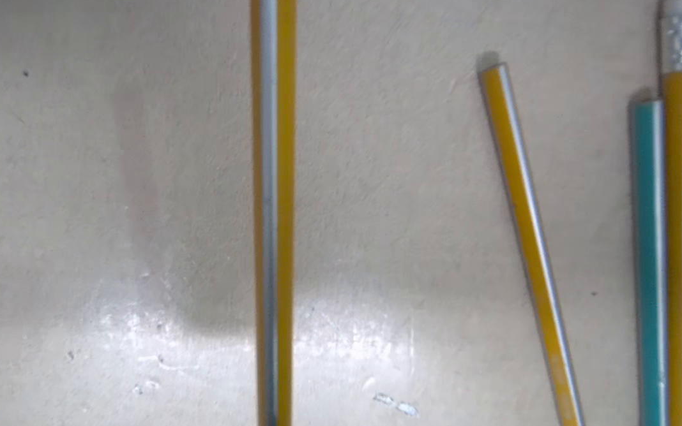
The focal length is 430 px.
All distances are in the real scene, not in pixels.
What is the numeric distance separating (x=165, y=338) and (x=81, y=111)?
0.07 meters

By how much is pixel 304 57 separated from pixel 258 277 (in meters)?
0.06

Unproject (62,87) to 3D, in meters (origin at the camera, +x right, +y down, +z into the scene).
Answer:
(-0.076, -0.032, 0.109)

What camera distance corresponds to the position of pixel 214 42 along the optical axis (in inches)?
4.52

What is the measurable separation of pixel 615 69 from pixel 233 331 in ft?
0.44

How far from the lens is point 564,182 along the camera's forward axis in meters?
0.14

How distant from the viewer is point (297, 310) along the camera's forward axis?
5.23 inches

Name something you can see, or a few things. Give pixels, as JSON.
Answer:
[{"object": "yellow pencil", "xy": [276, 168]}]

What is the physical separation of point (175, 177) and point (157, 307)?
0.126ft

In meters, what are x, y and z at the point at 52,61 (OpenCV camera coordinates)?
(-0.077, -0.038, 0.107)

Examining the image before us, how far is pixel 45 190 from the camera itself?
0.11 meters

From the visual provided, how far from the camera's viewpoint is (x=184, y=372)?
129 mm

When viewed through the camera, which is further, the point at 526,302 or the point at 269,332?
the point at 526,302

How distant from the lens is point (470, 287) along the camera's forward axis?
0.468 feet

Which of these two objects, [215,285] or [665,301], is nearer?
[215,285]

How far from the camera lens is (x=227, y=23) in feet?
0.38

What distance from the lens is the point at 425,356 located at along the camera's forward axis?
0.474 feet

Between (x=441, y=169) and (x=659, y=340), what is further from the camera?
(x=659, y=340)
